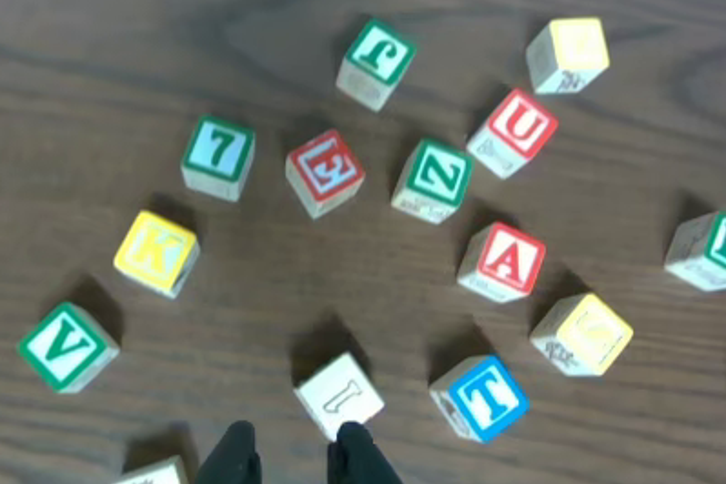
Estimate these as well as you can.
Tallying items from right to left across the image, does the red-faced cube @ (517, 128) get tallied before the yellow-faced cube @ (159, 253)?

Yes.

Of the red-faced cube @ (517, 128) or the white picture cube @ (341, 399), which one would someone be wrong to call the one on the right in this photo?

The white picture cube.

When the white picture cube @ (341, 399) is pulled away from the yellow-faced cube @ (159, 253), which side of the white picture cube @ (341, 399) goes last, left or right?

Left.

